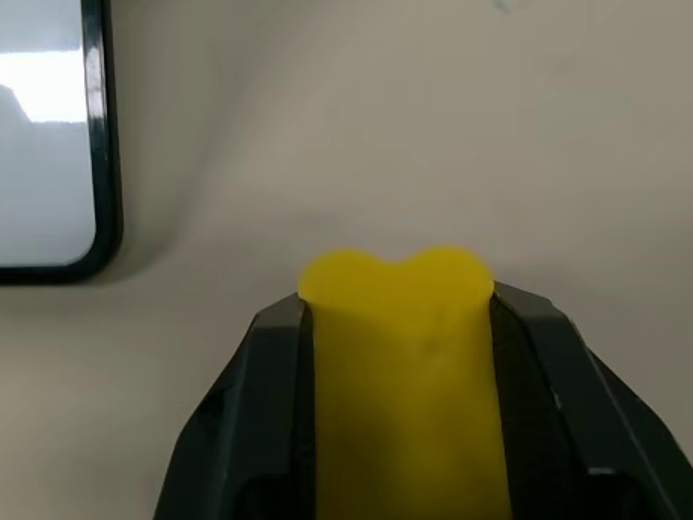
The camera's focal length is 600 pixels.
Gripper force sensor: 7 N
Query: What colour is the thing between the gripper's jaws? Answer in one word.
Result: Yellow
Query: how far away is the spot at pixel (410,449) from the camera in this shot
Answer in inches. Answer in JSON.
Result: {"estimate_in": 3.3}
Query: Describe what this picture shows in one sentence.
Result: A smooth yellow object with a two-lobed end sits between black gripper jaws above a pale surface, with part of a shiny grey, black-edged object at the upper left.
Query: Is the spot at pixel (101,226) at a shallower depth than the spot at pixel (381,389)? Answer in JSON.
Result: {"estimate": false}
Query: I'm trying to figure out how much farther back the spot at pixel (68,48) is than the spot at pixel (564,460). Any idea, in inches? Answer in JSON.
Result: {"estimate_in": 1.9}
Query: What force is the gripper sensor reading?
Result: 7 N
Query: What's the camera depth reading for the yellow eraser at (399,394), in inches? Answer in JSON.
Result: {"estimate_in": 3.4}
